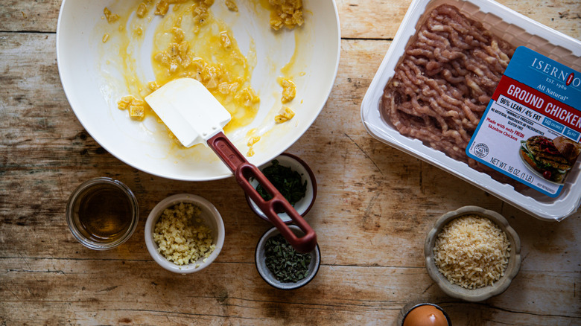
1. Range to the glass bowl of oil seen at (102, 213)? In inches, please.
Somewhere near 22 inches.
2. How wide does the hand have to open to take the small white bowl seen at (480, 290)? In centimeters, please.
I'd say 10 centimeters.
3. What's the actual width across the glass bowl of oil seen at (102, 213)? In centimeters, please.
Somewhere near 8 centimeters.
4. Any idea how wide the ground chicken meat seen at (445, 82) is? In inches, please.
5 inches
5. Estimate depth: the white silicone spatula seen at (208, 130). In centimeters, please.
Close to 48 centimeters.
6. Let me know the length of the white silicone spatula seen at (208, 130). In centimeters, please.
around 22 centimeters
